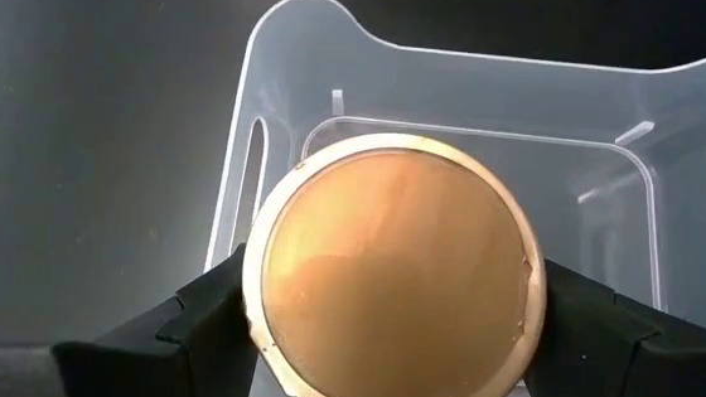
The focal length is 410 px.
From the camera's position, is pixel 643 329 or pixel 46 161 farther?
pixel 46 161

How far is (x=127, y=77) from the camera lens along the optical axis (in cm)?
22.5

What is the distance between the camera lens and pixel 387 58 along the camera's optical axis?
6.47 inches

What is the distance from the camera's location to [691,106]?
6.99 inches

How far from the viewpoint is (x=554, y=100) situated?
0.606 feet

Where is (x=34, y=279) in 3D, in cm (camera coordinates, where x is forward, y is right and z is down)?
(19.9, -16.0, 4.1)

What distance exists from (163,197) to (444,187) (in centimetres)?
17.1

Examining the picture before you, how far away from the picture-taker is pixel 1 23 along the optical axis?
23.1 cm

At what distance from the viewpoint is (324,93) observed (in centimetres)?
18.7

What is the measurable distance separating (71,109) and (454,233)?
0.755ft

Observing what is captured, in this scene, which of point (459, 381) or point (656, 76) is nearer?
point (459, 381)

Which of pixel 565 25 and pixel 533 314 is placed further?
pixel 565 25

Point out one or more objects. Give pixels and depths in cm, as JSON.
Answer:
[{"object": "tan round lid", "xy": [393, 271], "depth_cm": 8.5}]

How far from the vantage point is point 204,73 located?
0.226 meters

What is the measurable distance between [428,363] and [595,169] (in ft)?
0.603

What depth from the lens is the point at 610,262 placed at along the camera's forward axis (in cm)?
20.8

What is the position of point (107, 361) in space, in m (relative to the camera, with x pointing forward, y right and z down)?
(0.041, -0.025, 0.017)
